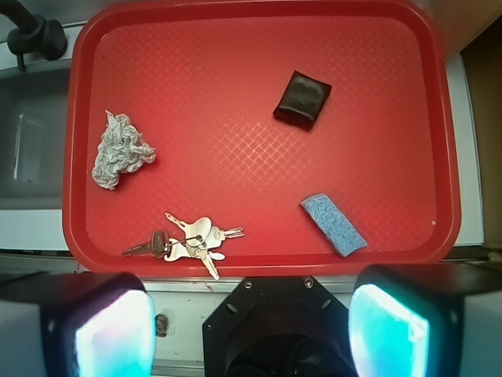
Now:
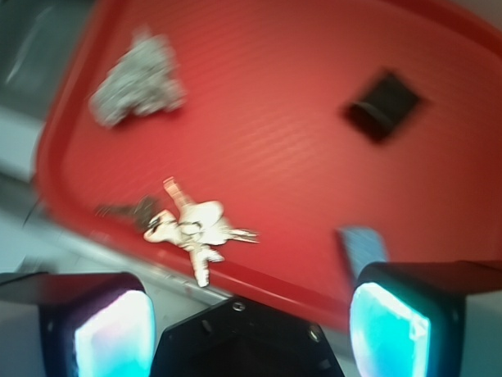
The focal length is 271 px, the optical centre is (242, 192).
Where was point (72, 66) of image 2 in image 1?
[68, 156]
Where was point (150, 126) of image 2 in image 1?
[140, 179]
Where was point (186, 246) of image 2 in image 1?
[196, 255]
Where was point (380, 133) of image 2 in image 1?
[307, 123]
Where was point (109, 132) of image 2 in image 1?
[113, 192]
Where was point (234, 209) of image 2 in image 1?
[220, 217]
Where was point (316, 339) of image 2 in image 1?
[313, 287]
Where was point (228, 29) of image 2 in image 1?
[171, 86]
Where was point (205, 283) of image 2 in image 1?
[218, 277]
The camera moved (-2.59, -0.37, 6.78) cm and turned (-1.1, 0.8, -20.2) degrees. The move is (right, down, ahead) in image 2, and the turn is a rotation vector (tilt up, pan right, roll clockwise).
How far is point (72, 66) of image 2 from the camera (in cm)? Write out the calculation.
Match in image 1: (68, 156)
Lens distortion: too large to triangulate
Depth ≈ 22.0 cm
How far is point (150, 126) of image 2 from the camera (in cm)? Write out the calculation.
Match in image 1: (140, 179)
Lens distortion: small
With the camera's turn undone = (140, 179) rotated by (1.1, -0.8, 20.2) degrees = (147, 138)
Parallax in y = 138 - 126 = 12 px
Pixels from centre = 138 - 192 = -54 px
Depth = (focal length * move down - pixels from centre * move ahead) / parallax = (271 * (-0.37) - (-54) * 6.78) / 12 = (-100.27 - (-366.12)) / 12 = 265.85 / 12 = 22.2 cm
